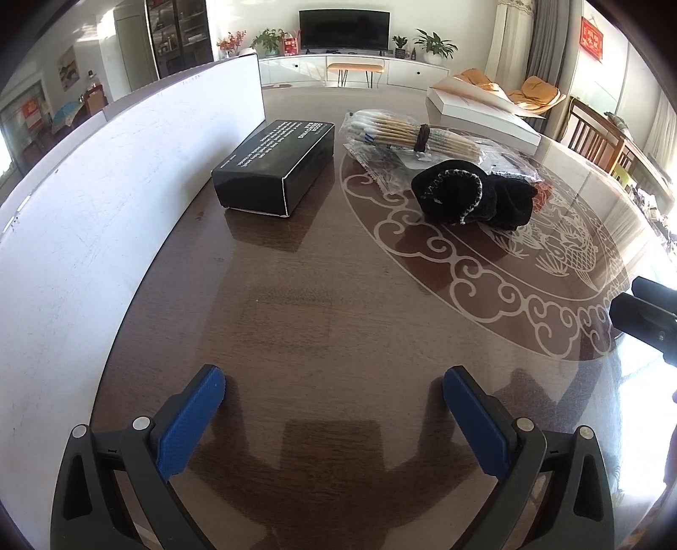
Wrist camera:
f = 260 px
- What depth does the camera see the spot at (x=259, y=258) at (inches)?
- 6.2 inches.
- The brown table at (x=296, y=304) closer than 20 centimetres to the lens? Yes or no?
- Yes.
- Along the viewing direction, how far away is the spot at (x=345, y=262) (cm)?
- 15.5 centimetres.
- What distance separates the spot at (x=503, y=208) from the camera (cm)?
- 15.0 centimetres.
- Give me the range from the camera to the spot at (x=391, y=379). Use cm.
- 11.8 centimetres.
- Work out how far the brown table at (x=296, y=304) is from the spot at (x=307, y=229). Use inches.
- 2.3 inches.
